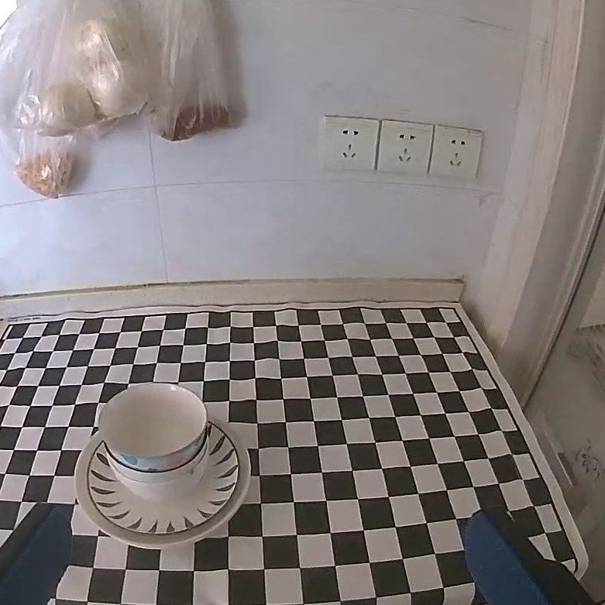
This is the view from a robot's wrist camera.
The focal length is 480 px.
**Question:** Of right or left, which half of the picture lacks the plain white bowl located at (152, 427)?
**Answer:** Right.

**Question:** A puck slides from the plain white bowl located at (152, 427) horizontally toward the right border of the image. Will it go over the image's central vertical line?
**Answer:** Yes.

